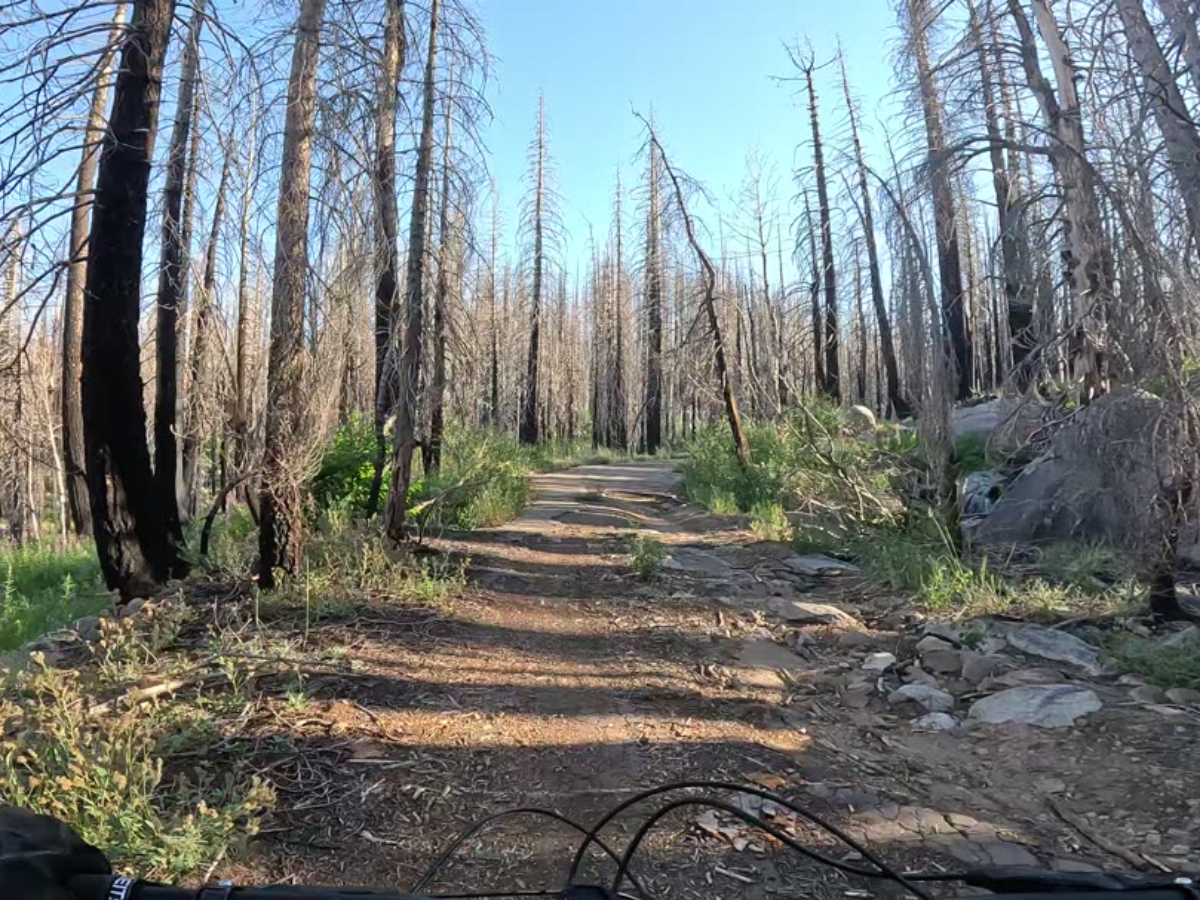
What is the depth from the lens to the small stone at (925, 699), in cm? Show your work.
Opposite edges: (891, 692), (954, 709)
Physical size parallel to the image plane ≈ 34.2 cm
Size in the image = sqrt((954 - 891)^2 + (709 - 692)^2) = 65 px
Focal length ≈ 910 px
Depth = focal length * physical size / size in the image = 910 * 34.2 / 65 = 478.8 cm
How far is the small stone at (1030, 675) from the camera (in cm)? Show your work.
Opposite edges: (994, 678), (1065, 674)
Physical size parallel to the image plane ≈ 37.8 cm
Size in the image = sqrt((1065 - 994)^2 + (678 - 674)^2) = 71 px
Depth = focal length * physical size / size in the image = 910 * 37.8 / 71 = 484.5 cm
